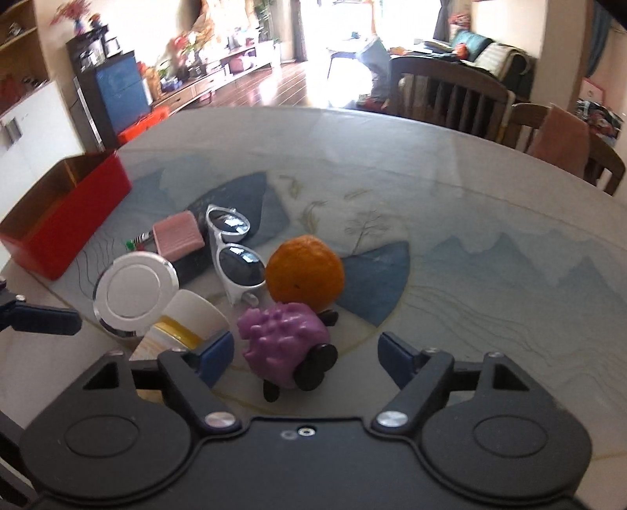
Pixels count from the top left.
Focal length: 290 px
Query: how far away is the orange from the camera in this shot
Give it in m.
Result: 0.183 m, roughly.
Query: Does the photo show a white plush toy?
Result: Nope
